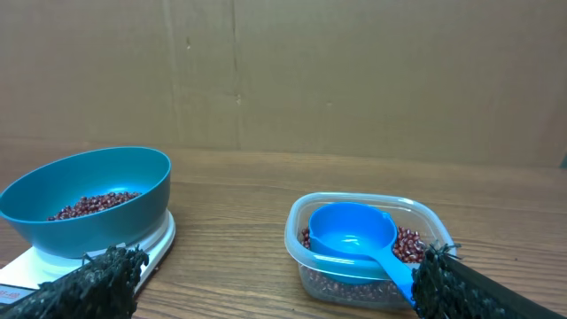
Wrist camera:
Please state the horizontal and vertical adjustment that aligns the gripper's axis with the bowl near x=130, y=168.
0.213 m left and 0.109 m down
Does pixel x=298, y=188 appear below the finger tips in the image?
no
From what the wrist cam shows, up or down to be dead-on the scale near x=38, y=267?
down
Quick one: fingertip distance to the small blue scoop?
about 0.258 m
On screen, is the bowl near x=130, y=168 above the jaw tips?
yes
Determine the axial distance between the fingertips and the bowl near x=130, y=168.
about 0.286 m
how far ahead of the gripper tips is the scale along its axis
about 0.157 m
